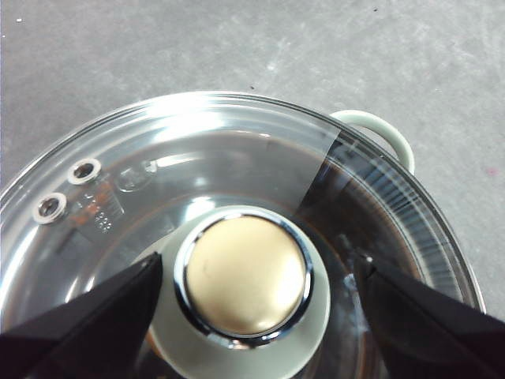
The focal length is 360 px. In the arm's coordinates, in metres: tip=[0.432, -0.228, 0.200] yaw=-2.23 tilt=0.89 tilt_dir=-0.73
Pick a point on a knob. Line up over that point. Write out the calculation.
Knob: pixel (245, 272)
Where the gripper would land: (257, 262)
Gap right in the picture ≈ -0.004 m
Gap up in the picture ≈ -0.007 m
Picture right, in the arm's axes = (cos(yaw), sin(yaw)) = (cos(-2.23), sin(-2.23)) = (-0.612, -0.790)
Picture up, in the arm's axes = (-sin(yaw), cos(yaw)) = (0.790, -0.612)
Move = gap right * picture right + gap up * picture up = -0.004 * (-0.612, -0.790) + (-0.007) * (0.790, -0.612) = (-0.003, 0.007) m
Target = tip + move = (0.432, -0.228) + (-0.003, 0.007) = (0.429, -0.221) m
Length of the move = sqrt((-0.003)^2 + 0.007^2) = 0.008 m
Lined up before the move (within 0.02 m)? 0.008 < 0.02, so yes
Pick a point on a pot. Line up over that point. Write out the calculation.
Pot: pixel (378, 131)
Where the gripper would land: (257, 262)
Gap right in the picture ≈ 0.087 m
Gap up in the picture ≈ 0.113 m
Picture right, in the arm's axes = (cos(yaw), sin(yaw)) = (cos(-2.23), sin(-2.23)) = (-0.612, -0.790)
Picture up, in the arm's axes = (-sin(yaw), cos(yaw)) = (0.790, -0.612)
Move = gap right * picture right + gap up * picture up = 0.087 * (-0.612, -0.790) + 0.113 * (0.790, -0.612) = (0.036, -0.138) m
Target = tip + move = (0.432, -0.228) + (0.036, -0.138) = (0.468, -0.366) m
Length of the move = sqrt(0.036^2 + (-0.138)^2) = 0.143 m
Lined up before the move (within 0.02 m)? 0.143 >= 0.02, so no
